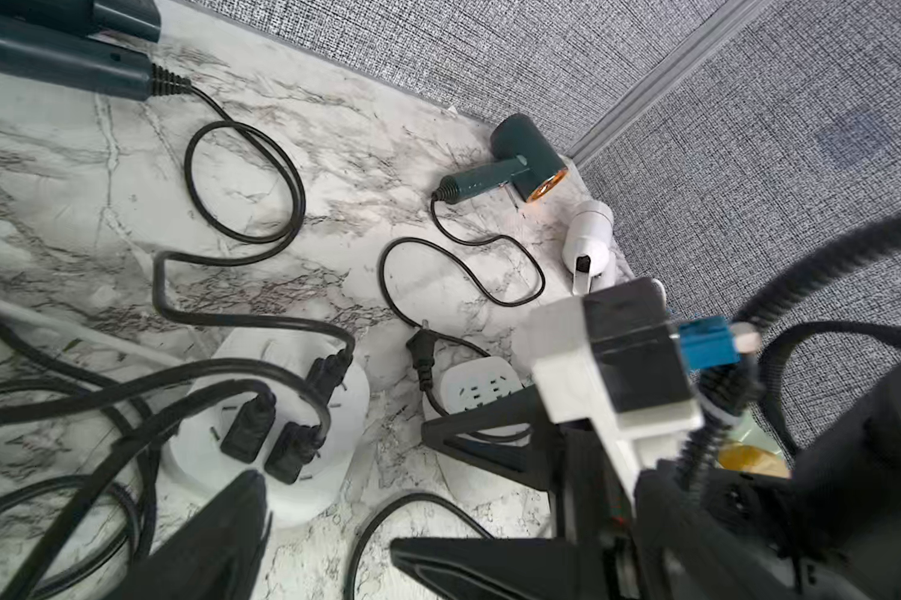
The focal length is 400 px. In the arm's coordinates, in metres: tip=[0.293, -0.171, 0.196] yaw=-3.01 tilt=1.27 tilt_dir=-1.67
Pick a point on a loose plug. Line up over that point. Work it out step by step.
Loose plug: pixel (422, 355)
Going straight down, the gripper lands at: (229, 568)
Gap right in the picture ≈ 0.097 m
Gap up in the picture ≈ 0.133 m
Picture right, in the arm's axes = (cos(yaw), sin(yaw)) = (cos(-3.01), sin(-3.01)) = (-0.991, -0.131)
Picture up, in the arm's axes = (-sin(yaw), cos(yaw)) = (0.131, -0.991)
Move = gap right * picture right + gap up * picture up = 0.097 * (-0.991, -0.131) + 0.133 * (0.131, -0.991) = (-0.079, -0.145) m
Target = tip + move = (0.293, -0.171) + (-0.079, -0.145) = (0.214, -0.316) m
Distance to move = sqrt((-0.079)^2 + (-0.145)^2) = 0.165 m
Lined up to begin with (within 0.02 m)? 0.165 >= 0.02, so no
